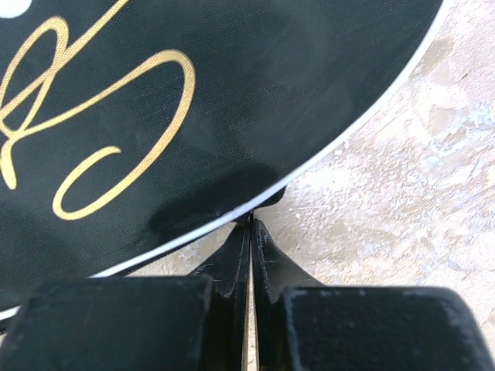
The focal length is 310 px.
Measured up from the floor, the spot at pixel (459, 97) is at 0.0 in.
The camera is 5.3 in above the floor.
